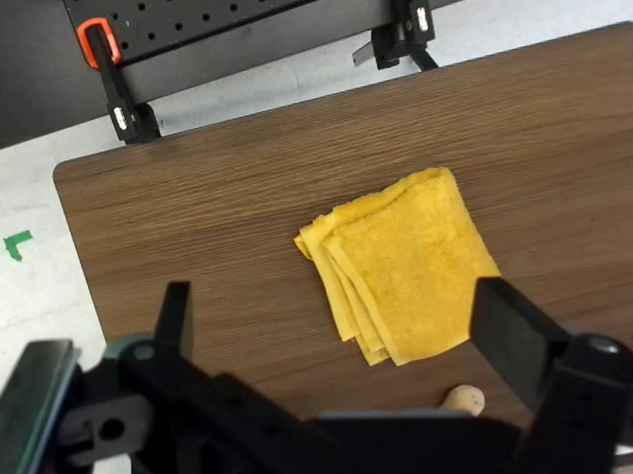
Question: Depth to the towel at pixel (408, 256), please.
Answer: 55.7 cm

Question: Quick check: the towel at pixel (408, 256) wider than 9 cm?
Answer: yep

